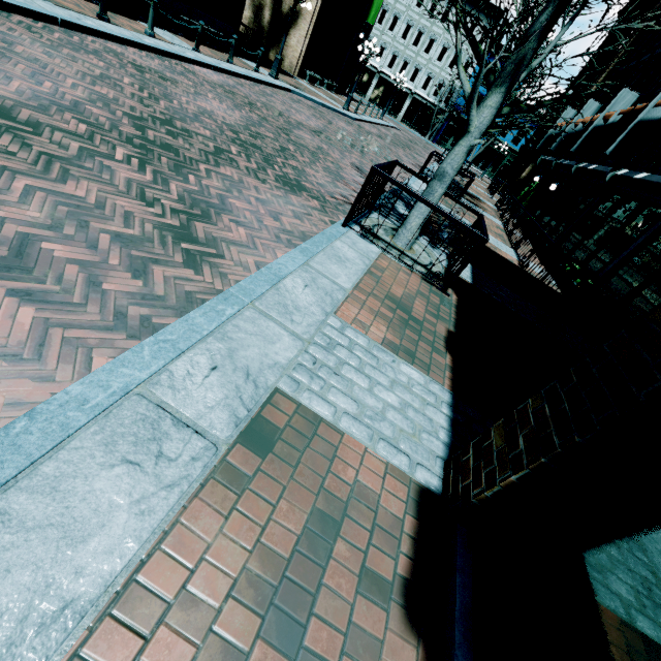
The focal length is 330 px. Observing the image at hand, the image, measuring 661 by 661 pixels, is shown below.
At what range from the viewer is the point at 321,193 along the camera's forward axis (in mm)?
6770

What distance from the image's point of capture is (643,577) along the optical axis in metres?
1.40

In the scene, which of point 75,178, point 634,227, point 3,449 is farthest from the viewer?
point 634,227

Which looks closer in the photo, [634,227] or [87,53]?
[87,53]

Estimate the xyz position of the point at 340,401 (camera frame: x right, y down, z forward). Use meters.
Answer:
(0.08, 0.57, 2.65)

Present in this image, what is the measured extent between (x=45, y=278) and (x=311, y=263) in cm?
253

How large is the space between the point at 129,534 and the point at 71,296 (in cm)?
176

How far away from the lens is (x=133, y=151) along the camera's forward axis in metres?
4.41

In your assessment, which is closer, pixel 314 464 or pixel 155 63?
pixel 314 464

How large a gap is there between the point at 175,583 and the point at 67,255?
2.52m

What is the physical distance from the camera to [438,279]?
5863 mm

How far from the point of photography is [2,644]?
1.13m

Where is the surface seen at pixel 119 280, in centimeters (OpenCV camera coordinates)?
(-172, -41, 270)

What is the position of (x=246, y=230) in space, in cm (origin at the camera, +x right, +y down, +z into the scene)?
(-108, -128, 424)

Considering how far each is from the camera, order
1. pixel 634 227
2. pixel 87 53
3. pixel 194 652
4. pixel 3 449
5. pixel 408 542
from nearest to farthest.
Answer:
pixel 194 652 → pixel 3 449 → pixel 408 542 → pixel 87 53 → pixel 634 227

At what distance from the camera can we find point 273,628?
1.50 m

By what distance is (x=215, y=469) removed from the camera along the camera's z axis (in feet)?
6.16

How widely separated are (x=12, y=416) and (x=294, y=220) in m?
4.22

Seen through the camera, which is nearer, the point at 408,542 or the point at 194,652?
the point at 194,652

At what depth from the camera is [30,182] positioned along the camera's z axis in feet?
10.0

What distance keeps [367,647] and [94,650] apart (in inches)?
46.2

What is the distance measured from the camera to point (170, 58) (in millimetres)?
9430

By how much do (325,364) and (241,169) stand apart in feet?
14.5
